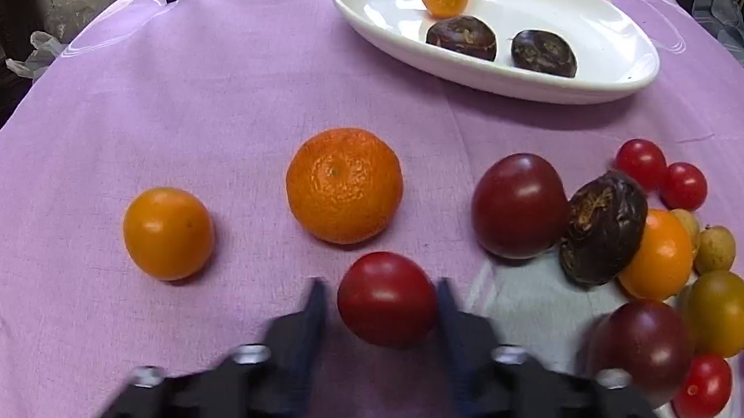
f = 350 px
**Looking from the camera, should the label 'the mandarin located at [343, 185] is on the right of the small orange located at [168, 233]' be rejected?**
no

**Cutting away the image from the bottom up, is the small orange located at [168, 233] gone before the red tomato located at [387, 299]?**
no

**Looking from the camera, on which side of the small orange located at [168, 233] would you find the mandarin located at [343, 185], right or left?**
right

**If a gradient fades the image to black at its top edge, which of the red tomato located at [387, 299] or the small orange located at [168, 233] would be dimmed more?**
the small orange

